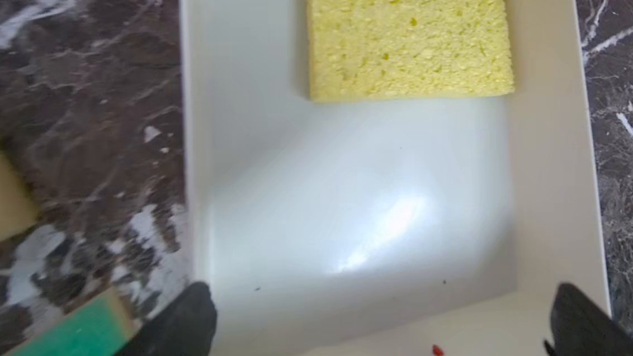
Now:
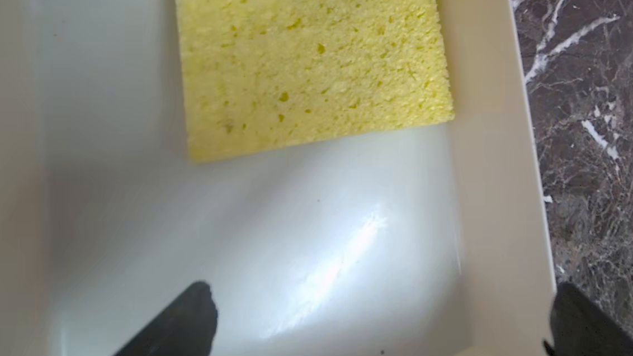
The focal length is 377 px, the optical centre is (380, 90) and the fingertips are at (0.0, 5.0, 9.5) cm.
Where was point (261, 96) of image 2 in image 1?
[369, 54]
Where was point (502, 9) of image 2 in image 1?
[566, 1]
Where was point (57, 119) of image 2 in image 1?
[218, 55]
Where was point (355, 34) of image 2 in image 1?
[440, 13]
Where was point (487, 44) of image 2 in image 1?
[550, 31]
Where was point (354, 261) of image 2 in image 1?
[426, 202]
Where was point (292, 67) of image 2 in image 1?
[392, 34]
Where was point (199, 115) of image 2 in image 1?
[325, 62]
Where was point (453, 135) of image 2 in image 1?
[510, 108]
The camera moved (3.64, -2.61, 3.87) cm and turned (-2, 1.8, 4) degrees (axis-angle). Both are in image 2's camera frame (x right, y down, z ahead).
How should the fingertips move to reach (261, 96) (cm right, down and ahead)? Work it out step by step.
Match in image 1: (369, 54)
Lens distortion: small
Without the rotation = (369, 54) rotated by (2, -1.8, -4) degrees = (354, 42)
Parallax in x = 354 - 261 = 93 px
Pixels from centre = 354 - 380 = -26 px
Depth = (focal length * move right - pixels from centre * move ahead) / parallax = (377 * 3.64 - (-26) * 3.87) / 93 = (1372.28 - (-100.62)) / 93 = 1472.9 / 93 = 15.8 cm
Right of the camera = (x - centre x) * depth / focal length = (261 - 380) * 15.8 / 377 = -5.0 cm
Down from the camera = (y - centre y) * depth / focal length = (96 - 90) * 15.8 / 377 = 0.3 cm
From the fingertips = (right, down, depth) - fingertips = (-5.0, 0.3, 15.8) - (0.0, 5.0, 9.5) = (-5.0, -4.7, 6.3) cm
Between the fingers? no
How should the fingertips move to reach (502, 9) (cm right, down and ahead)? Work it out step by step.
Match in image 1: (566, 1)
Lens distortion: small
Without the rotation = (566, 1) rotated by (2, -1.8, -4) degrees = (546, -24)
Parallax in x = 546 - 502 = 44 px
Pixels from centre = 546 - 380 = 166 px
Depth = (focal length * move right - pixels from centre * move ahead) / parallax = (377 * 3.64 - 166 * 3.87) / 44 = (1372.28 - 642.42) / 44 = 729.86 / 44 = 16.6 cm
Right of the camera ≈ 5.4 cm
Down from the camera ≈ -3.3 cm
From the fingertips = (right, down, depth) - fingertips = (5.4, -3.3, 16.6) - (0.0, 5.0, 9.5) = (5.4, -8.3, 7.1) cm
Between the fingers? no
